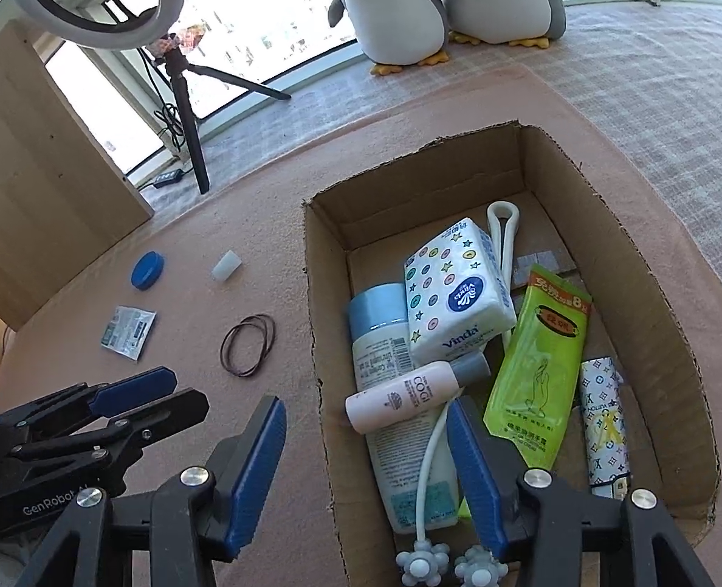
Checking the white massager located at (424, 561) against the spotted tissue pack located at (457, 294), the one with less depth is the white massager.
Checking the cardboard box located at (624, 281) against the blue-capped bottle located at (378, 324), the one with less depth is the cardboard box.
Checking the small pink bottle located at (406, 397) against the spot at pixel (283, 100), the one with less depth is the small pink bottle located at (406, 397).
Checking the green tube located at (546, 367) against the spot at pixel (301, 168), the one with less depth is the green tube located at (546, 367).
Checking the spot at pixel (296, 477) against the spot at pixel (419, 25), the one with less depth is the spot at pixel (296, 477).
